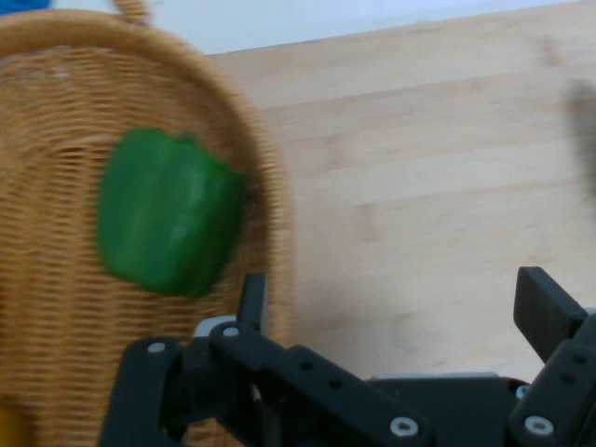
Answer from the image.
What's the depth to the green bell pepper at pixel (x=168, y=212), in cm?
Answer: I'd estimate 27 centimetres.
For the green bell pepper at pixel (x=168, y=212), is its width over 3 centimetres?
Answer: Yes.
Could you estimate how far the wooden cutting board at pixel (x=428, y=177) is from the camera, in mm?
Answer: Its depth is about 333 millimetres.
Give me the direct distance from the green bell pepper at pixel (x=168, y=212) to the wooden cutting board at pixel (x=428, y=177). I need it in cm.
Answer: Looks like 16 centimetres.
